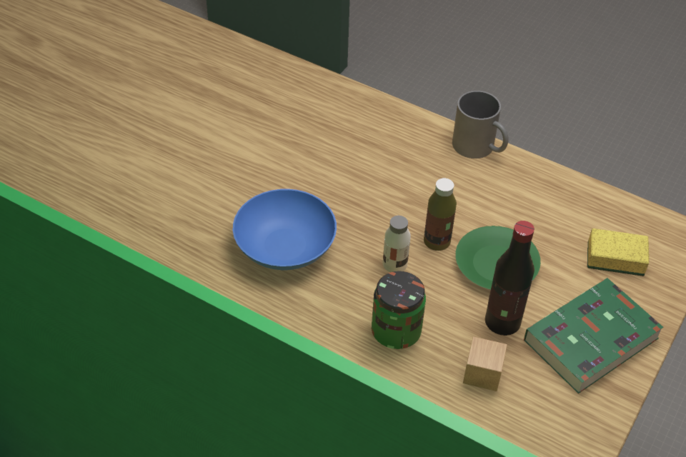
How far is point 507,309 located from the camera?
1667 millimetres

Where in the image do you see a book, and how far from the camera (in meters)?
(592, 334), 1.685 meters

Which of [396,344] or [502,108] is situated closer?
[396,344]

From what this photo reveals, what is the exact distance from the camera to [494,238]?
1.846m

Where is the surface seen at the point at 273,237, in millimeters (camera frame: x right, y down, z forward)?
(-122, 16, 1843)

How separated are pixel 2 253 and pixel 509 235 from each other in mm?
848

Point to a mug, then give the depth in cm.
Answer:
[476, 131], 194.0 cm

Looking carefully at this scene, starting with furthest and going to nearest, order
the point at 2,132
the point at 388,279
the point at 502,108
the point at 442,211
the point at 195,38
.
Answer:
the point at 502,108
the point at 195,38
the point at 2,132
the point at 442,211
the point at 388,279

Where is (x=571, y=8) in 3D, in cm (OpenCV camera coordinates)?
(83.7, -80.5, 384.9)

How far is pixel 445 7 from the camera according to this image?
383.6cm

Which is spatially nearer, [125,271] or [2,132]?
[125,271]

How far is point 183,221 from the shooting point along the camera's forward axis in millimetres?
1868

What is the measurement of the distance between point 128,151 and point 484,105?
26.73 inches

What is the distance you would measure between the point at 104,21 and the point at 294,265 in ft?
2.735

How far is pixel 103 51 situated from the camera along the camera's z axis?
85.74 inches

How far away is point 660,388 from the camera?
2756mm

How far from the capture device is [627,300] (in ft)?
5.688

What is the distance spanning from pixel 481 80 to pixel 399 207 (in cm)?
176.6

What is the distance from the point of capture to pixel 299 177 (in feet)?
6.393
